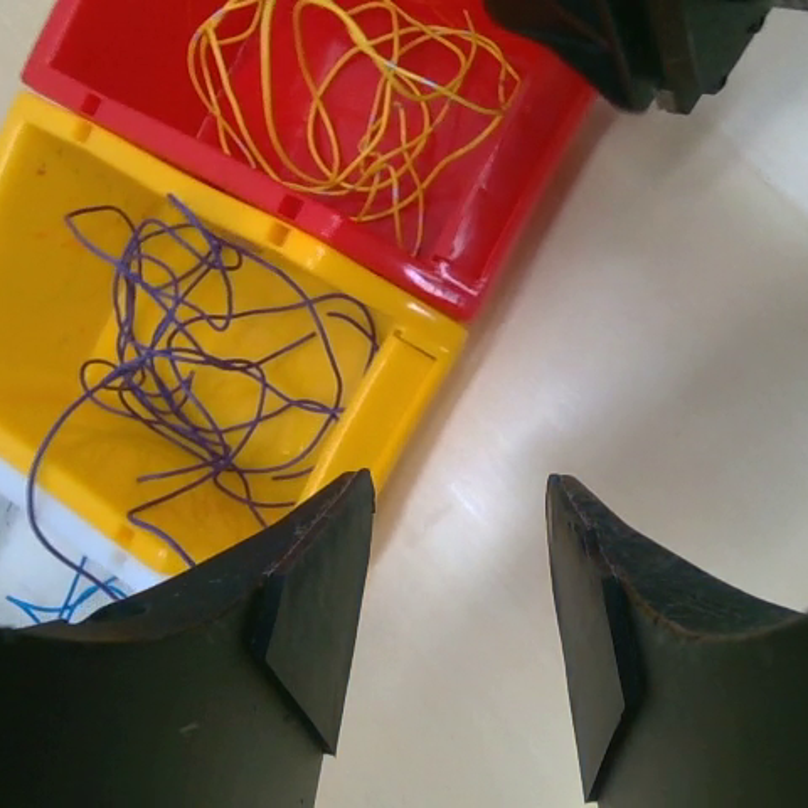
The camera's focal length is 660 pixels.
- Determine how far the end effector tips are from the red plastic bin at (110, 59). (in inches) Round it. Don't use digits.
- nine inches
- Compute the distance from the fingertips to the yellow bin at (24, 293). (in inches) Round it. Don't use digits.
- nine inches
